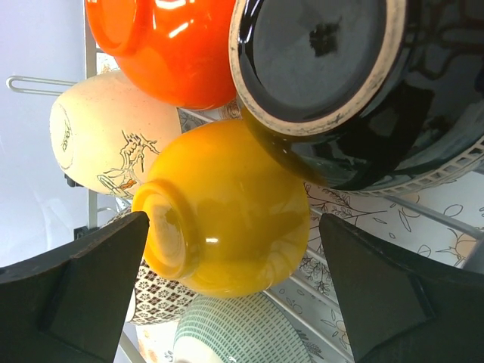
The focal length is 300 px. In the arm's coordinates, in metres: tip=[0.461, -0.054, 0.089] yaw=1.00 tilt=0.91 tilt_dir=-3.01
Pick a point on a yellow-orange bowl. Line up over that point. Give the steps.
Yellow-orange bowl: pixel (242, 189)
Spot straight below the gripper: (233, 220)
Error right in the image ≈ 0.008 m
Error up in the image ≈ 0.018 m
Image right, in the arm's axes = (cos(yaw), sin(yaw)) = (cos(1.00), sin(1.00)) = (0.540, 0.841)
Image up, in the arm's axes = (-sin(yaw), cos(yaw)) = (-0.841, 0.540)
Move = error right × image right + error up × image up = 0.008 × (0.540, 0.841) + 0.018 × (-0.841, 0.540) = (-0.011, 0.016) m
Target = tip + move = (0.461, -0.054) + (-0.011, 0.016) = (0.450, -0.038) m
Length of the move = √((-0.011)² + 0.016²) = 0.019 m
Lined up before moving (within 0.02 m)? 0.019 < 0.02, so yes
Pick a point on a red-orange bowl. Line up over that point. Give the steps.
Red-orange bowl: pixel (166, 45)
Spot straight below the gripper: (233, 220)
Error right in the image ≈ -0.031 m
Error up in the image ≈ 0.083 m
Image right, in the arm's axes = (cos(yaw), sin(yaw)) = (cos(1.00), sin(1.00)) = (0.540, 0.841)
Image up, in the arm's axes = (-sin(yaw), cos(yaw)) = (-0.841, 0.540)
Move = error right × image right + error up × image up = -0.031 × (0.540, 0.841) + 0.083 × (-0.841, 0.540) = (-0.087, 0.019) m
Target = tip + move = (0.461, -0.054) + (-0.087, 0.019) = (0.374, -0.035) m
Length of the move = √((-0.087)² + 0.019²) = 0.089 m
Lined up before moving (within 0.02 m)? 0.089 ≥ 0.02, so no
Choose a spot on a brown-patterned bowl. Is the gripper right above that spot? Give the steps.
Brown-patterned bowl: pixel (162, 291)
Spot straight below the gripper: (233, 220)
Error right in the image ≈ -0.079 m
Error up in the image ≈ -0.079 m
Image right, in the arm's axes = (cos(yaw), sin(yaw)) = (cos(1.00), sin(1.00)) = (0.540, 0.841)
Image up, in the arm's axes = (-sin(yaw), cos(yaw)) = (-0.841, 0.540)
Move = error right × image right + error up × image up = -0.079 × (0.540, 0.841) + (-0.079) × (-0.841, 0.540) = (0.024, -0.109) m
Target = tip + move = (0.461, -0.054) + (0.024, -0.109) = (0.485, -0.163) m
Length of the move = √(0.024² + (-0.109)²) = 0.112 m
Lined up (within 0.02 m)? 0.112 ≥ 0.02, so no
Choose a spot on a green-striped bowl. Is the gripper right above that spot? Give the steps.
Green-striped bowl: pixel (234, 333)
Spot straight below the gripper: (233, 220)
Error right in the image ≈ -0.004 m
Error up in the image ≈ -0.073 m
Image right, in the arm's axes = (cos(yaw), sin(yaw)) = (cos(1.00), sin(1.00)) = (0.540, 0.841)
Image up, in the arm's axes = (-sin(yaw), cos(yaw)) = (-0.841, 0.540)
Move = error right × image right + error up × image up = -0.004 × (0.540, 0.841) + (-0.073) × (-0.841, 0.540) = (0.059, -0.043) m
Target = tip + move = (0.461, -0.054) + (0.059, -0.043) = (0.520, -0.097) m
Length of the move = √(0.059² + (-0.043)²) = 0.073 m
Lined up (within 0.02 m)? 0.073 ≥ 0.02, so no
